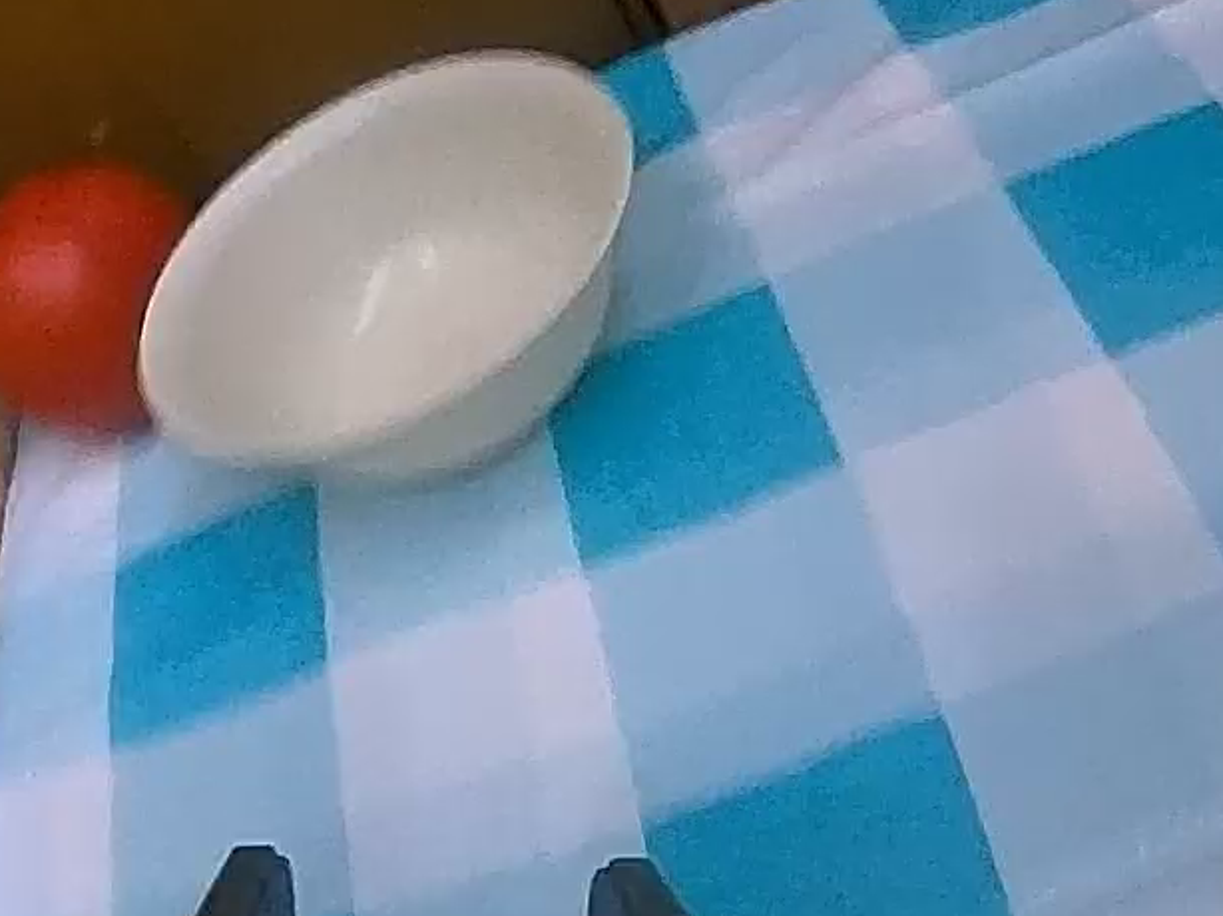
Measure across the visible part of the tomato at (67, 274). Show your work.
Physical size ≈ 6.6 cm
Endpoints: (37, 419), (91, 164)
Size in pixels = √((91 − 37)² + (419 − 164)²) = 261 px
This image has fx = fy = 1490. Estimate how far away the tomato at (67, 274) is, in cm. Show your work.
Distance = focal length × physical size ÷ size in pixels = 1490 × 6.6 ÷ 261 = 37.7 cm
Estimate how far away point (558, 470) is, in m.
0.310
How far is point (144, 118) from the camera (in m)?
0.391
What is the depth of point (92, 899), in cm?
29.9
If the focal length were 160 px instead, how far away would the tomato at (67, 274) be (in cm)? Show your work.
Distance = focal length × physical size ÷ size in pixels = 160 × 6.6 ÷ 261 = 4.0 cm
